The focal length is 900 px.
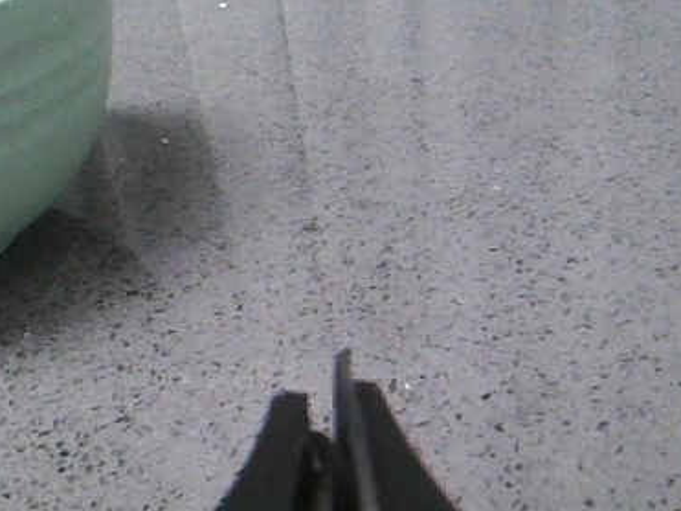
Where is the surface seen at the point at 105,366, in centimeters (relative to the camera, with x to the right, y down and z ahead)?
(-6.6, 3.1, 25.3)

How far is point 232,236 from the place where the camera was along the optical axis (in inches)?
12.09

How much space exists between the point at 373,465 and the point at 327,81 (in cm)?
34.6

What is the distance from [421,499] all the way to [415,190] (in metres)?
0.240

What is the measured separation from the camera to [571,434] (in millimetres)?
213

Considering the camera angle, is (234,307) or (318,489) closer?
(318,489)

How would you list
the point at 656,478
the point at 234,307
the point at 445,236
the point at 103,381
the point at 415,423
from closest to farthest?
the point at 656,478 < the point at 415,423 < the point at 103,381 < the point at 234,307 < the point at 445,236

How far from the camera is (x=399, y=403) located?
0.228 m

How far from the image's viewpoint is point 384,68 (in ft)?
1.408

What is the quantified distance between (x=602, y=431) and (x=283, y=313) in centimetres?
9.6

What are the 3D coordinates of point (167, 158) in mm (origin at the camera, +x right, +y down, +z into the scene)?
(-71, -40, 368)

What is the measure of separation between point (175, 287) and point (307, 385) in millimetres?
68

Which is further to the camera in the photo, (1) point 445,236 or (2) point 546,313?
(1) point 445,236

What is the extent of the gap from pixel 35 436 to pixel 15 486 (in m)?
0.016

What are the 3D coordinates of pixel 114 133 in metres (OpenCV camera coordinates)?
(-0.101, -0.054, 0.398)

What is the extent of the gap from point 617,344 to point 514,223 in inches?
2.64

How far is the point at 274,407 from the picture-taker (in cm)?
10.9

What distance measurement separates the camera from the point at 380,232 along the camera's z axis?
29.9 cm

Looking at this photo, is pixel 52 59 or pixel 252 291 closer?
pixel 52 59

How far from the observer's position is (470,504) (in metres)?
0.199

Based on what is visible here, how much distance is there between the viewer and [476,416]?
22.1 centimetres

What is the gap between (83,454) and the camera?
0.224 metres

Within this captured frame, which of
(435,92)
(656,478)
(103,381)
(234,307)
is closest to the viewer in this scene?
(656,478)
